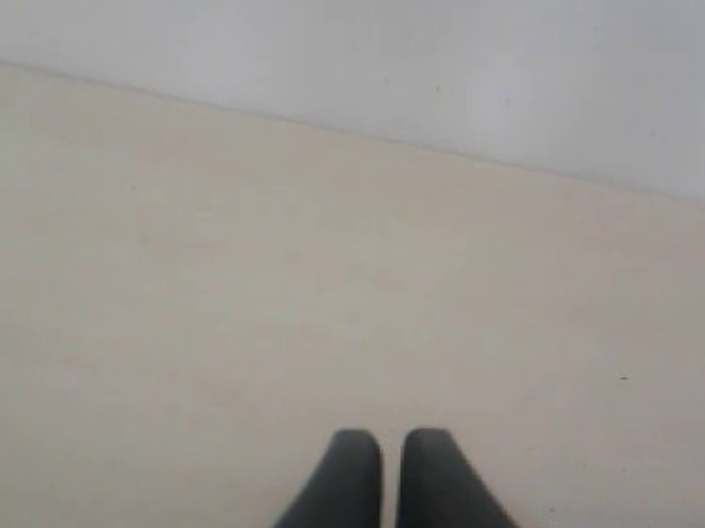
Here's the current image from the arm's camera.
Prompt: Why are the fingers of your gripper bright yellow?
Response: They aren't bright yellow; the fingers are dark, close to black.

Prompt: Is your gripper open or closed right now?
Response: It's nearly closed, with just a narrow gap between the two fingers.

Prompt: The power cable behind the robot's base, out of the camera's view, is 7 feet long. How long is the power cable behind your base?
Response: The power cable is 7 feet long.

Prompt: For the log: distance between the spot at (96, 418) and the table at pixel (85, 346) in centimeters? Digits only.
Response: 4.8

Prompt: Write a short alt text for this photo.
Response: Dark gripper fingers over a bare, pale surface

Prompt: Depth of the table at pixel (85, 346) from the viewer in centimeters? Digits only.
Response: 43.1

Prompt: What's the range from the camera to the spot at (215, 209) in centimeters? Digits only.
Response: 55.8

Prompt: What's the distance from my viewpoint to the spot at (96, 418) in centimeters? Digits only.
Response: 39.5

